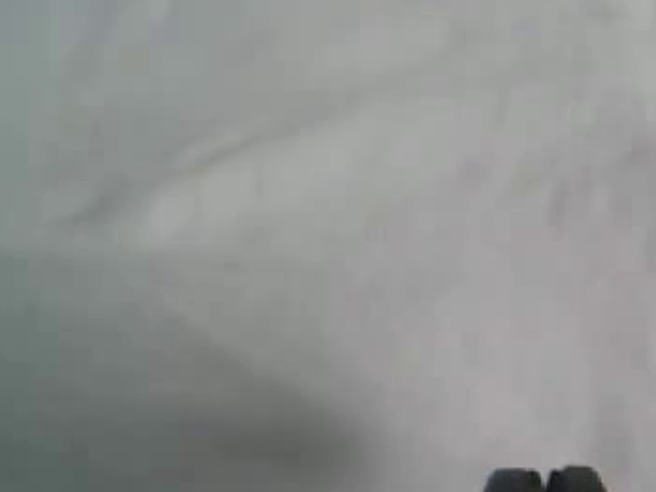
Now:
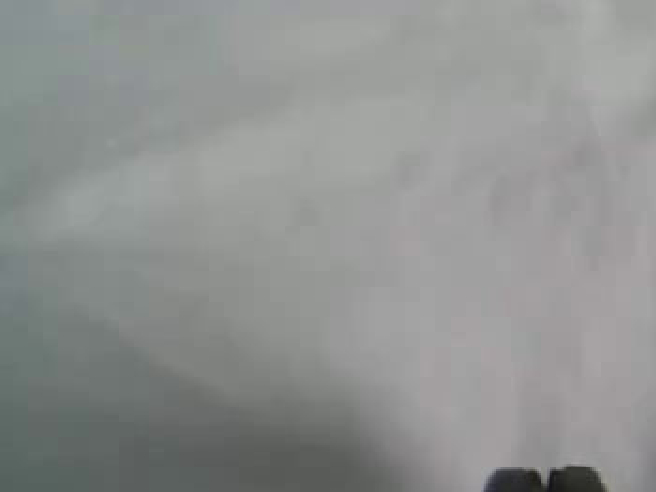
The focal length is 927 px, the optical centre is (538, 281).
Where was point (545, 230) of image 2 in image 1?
[602, 231]
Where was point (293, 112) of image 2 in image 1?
[346, 122]
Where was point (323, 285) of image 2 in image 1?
[383, 293]
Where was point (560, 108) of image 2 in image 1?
[612, 108]
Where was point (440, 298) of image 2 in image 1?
[499, 302]
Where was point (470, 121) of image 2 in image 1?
[522, 125]
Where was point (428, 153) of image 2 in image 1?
[482, 158]
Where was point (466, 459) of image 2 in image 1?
[533, 460]
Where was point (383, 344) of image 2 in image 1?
[445, 349]
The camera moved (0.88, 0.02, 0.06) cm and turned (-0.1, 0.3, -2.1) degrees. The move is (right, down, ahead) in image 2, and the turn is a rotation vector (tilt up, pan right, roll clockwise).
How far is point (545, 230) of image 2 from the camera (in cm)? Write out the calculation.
In image 1: (602, 231)
Lens distortion: small
With the camera's turn undone = (602, 231) rotated by (0.1, -0.3, 2.1) degrees = (599, 232)
Disparity in x = 599 - 545 = 54 px
Pixels from centre = 599 - 538 = 61 px
Depth = (focal length * move right - pixels from centre * move ahead) / disparity = (927 * 0.88 - 61 * 0.06) / 54 = (815.76 - 3.66) / 54 = 812.1 / 54 = 15.0 cm
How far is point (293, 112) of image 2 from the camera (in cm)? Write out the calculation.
In image 1: (346, 122)
Lens distortion: small
With the camera's turn undone = (346, 122) rotated by (0.1, -0.3, 2.1) degrees = (347, 113)
Disparity in x = 347 - 293 = 54 px
Pixels from centre = 347 - 538 = -191 px
Depth = (focal length * move right - pixels from centre * move ahead) / disparity = (927 * 0.88 - (-191) * 0.06) / 54 = (815.76 - (-11.46)) / 54 = 827.22 / 54 = 15.3 cm
